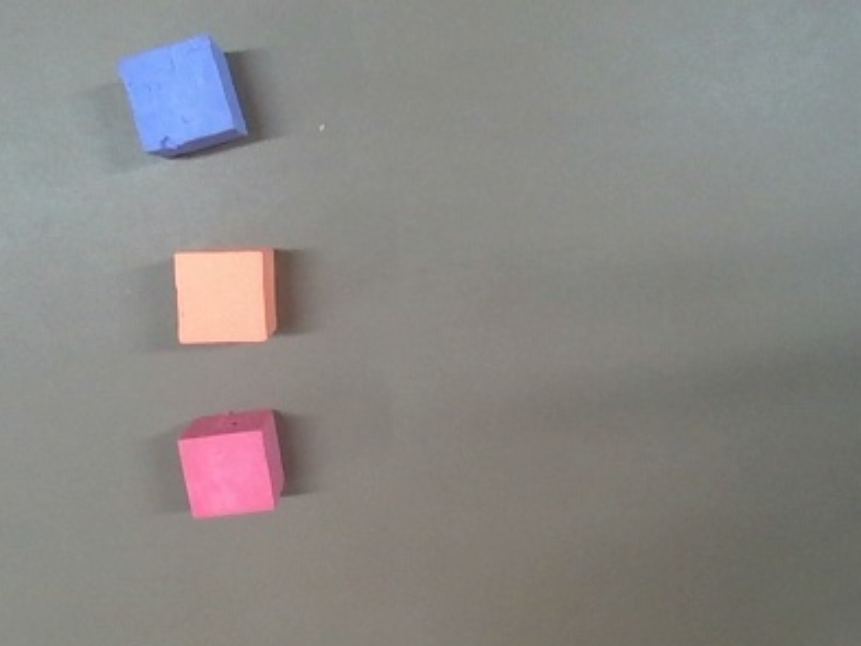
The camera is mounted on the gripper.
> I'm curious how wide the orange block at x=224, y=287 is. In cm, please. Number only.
6.3
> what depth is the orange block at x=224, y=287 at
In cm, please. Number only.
55.9
